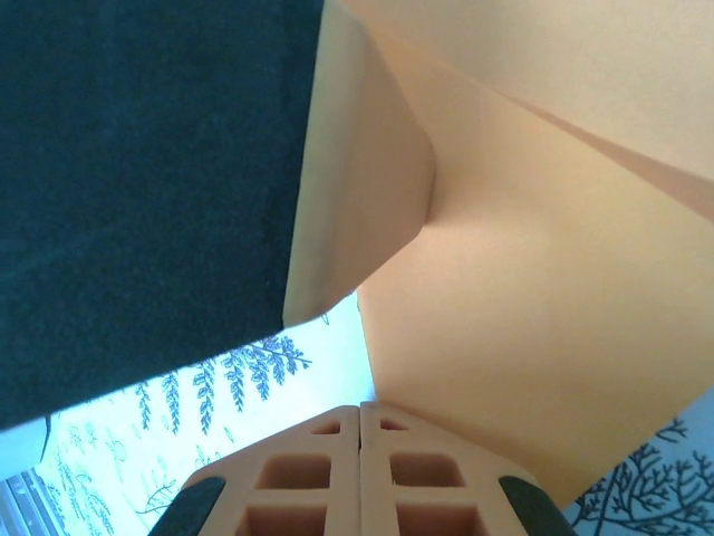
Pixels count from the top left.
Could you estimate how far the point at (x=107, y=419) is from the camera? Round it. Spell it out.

Seventeen centimetres

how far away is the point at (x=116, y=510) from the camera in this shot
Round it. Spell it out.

Eighteen centimetres

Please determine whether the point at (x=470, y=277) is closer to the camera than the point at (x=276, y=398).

Yes

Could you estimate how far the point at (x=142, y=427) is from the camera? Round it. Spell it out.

Sixteen centimetres

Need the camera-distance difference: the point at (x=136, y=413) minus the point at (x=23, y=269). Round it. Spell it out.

Twelve centimetres

